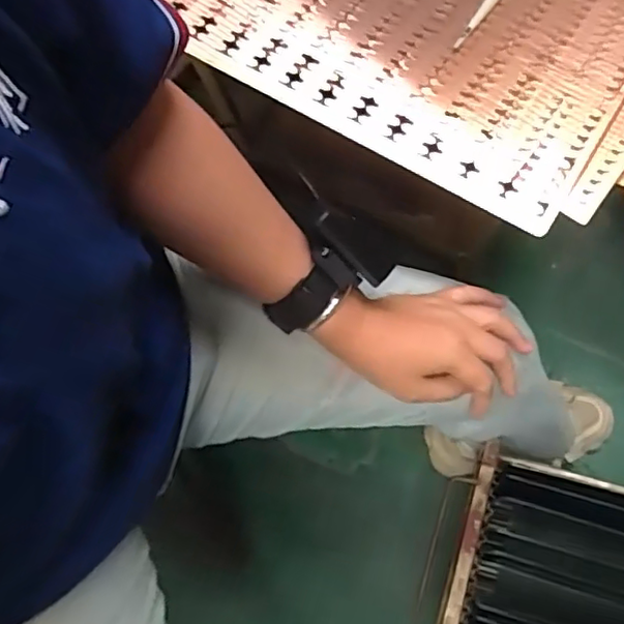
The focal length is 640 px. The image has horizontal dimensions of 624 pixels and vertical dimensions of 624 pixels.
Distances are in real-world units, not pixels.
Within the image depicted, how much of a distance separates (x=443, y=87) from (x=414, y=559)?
0.66 metres

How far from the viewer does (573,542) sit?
64.5 centimetres

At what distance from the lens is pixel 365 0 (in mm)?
518

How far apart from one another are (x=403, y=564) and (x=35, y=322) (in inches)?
29.77

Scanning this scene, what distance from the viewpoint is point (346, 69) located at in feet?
1.64

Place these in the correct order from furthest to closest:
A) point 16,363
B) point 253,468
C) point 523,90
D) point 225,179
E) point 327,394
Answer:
point 253,468, point 327,394, point 523,90, point 225,179, point 16,363

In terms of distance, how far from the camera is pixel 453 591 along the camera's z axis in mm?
675

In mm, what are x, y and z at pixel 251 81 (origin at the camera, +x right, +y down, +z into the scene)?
(-45, -186, 515)

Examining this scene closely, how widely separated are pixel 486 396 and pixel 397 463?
466mm

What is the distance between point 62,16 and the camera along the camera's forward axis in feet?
0.83

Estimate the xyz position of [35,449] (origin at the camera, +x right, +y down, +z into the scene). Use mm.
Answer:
(-102, 51, 280)

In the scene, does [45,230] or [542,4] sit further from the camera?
[542,4]

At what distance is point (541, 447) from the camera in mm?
737

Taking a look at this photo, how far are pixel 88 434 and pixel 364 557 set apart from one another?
67.0 cm

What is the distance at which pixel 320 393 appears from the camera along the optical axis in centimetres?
51.9

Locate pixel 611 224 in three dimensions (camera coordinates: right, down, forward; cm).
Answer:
(46.8, -13.6, 92.1)

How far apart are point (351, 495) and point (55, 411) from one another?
2.307 ft

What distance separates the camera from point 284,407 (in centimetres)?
53.4

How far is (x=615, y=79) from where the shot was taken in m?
0.45

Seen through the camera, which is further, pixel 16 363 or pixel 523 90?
pixel 523 90

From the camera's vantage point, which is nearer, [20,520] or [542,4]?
[20,520]

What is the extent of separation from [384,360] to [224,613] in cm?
58.6

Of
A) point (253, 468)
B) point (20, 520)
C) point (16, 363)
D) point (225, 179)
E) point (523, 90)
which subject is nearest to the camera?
point (16, 363)
